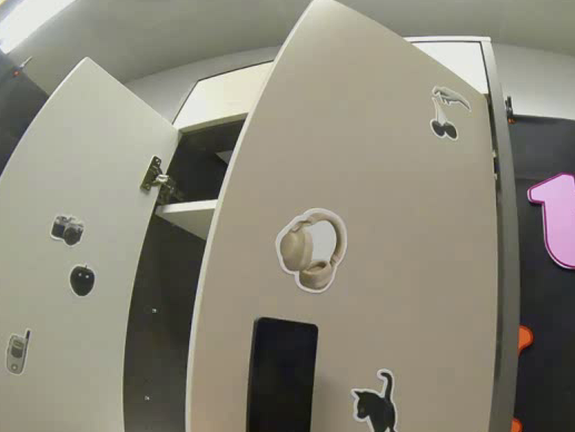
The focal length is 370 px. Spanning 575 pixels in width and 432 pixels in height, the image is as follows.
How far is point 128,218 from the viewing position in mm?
489

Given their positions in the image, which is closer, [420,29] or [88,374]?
[88,374]

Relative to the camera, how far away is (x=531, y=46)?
1.418 m

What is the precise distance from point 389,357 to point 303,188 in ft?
0.437

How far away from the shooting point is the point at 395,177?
0.831ft

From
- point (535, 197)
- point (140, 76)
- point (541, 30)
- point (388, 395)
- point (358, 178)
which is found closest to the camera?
point (388, 395)

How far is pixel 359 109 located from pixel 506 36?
1890mm

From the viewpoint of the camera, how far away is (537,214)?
2.174 feet

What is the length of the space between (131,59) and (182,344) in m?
2.562

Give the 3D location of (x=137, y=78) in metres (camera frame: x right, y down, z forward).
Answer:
(-1.261, -1.262, 2.479)

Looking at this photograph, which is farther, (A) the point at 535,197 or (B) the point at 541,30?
(B) the point at 541,30

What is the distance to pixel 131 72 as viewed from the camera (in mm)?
2424

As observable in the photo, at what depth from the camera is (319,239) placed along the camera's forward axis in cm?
21.2

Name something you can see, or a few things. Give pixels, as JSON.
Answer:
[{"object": "dark handle", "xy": [281, 391]}]

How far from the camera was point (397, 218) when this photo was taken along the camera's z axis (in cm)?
24.1

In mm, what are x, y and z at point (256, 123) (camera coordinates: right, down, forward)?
(-22, -66, 218)

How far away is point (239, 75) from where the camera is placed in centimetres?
58.8

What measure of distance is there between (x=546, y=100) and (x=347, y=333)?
1666 millimetres
